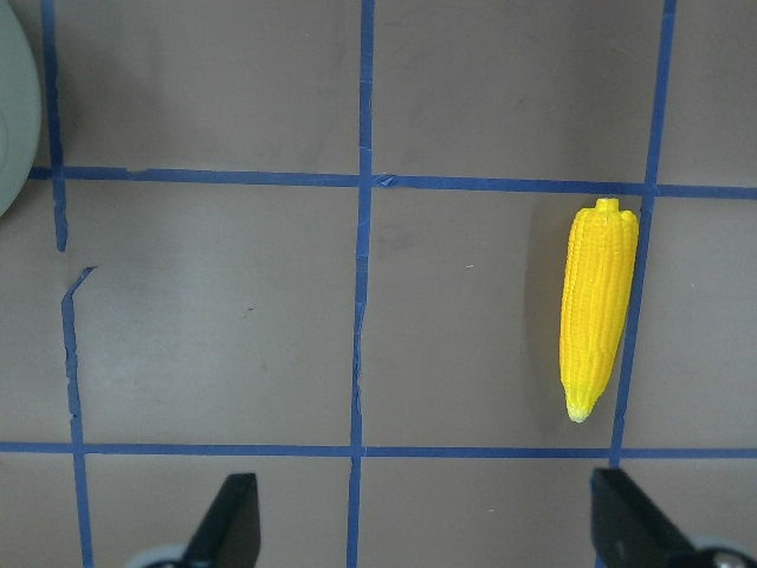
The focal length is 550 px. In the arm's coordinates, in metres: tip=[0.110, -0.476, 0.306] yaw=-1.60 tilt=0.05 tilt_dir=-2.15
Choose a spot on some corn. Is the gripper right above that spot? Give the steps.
Corn: at (603, 239)
Going straight down, the gripper lands at: (381, 306)
Error right in the picture ~ 0.168 m
Error up in the picture ~ 0.054 m
Picture right, in the arm's axes = (cos(yaw), sin(yaw)) = (cos(-1.60), sin(-1.60)) = (-0.029, -1.000)
Picture up, in the arm's axes = (-sin(yaw), cos(yaw)) = (1.000, -0.029)
Move = error right * picture right + error up * picture up = 0.168 * (-0.029, -1.000) + 0.054 * (1.000, -0.029) = (0.049, -0.170) m
Goal = tip + move = (0.110, -0.476) + (0.049, -0.170) = (0.159, -0.646) m
Length of the move = sqrt(0.049**2 + (-0.170)**2) = 0.177 m
Lined up (within 0.02 m)? 0.177 >= 0.02, so no
